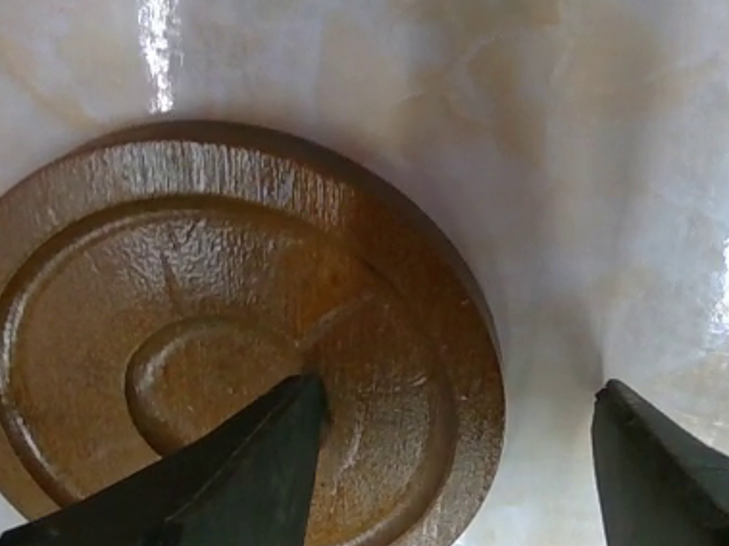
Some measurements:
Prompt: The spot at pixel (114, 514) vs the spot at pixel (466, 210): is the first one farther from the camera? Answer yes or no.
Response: no

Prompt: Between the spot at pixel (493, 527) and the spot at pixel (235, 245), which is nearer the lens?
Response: the spot at pixel (235, 245)

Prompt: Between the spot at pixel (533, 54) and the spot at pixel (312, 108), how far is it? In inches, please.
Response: about 1.5 in

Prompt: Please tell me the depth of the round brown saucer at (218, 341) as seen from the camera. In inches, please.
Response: about 5.8 in

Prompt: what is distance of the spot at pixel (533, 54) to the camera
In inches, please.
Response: about 4.8 in

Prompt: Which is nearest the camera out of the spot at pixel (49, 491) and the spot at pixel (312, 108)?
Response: the spot at pixel (312, 108)

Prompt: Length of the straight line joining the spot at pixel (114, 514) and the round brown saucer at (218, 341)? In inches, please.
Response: about 2.5 in

